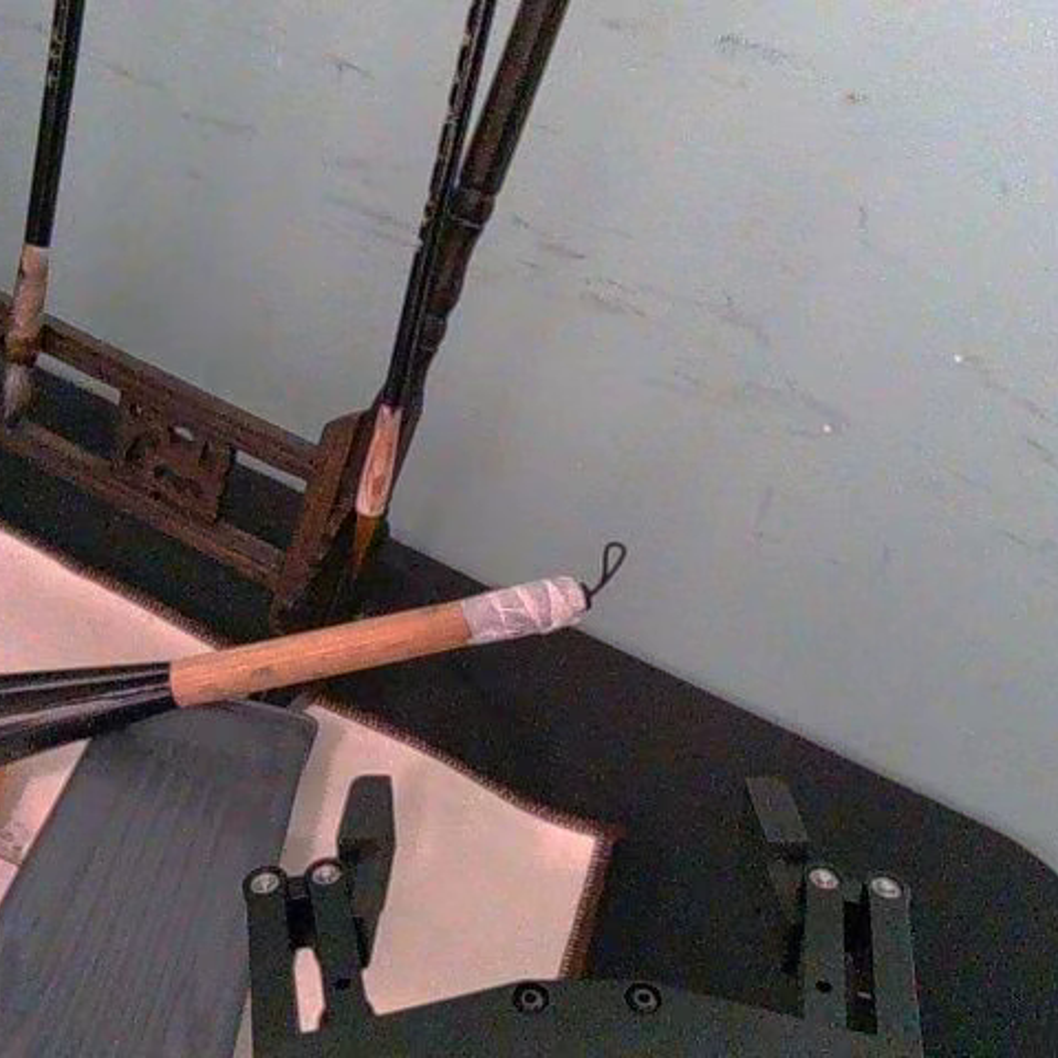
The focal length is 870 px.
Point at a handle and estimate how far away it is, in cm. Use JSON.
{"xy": [536, 607], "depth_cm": 24.2}
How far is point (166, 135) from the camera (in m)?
0.45
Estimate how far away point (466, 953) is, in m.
0.28
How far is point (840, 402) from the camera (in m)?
0.41
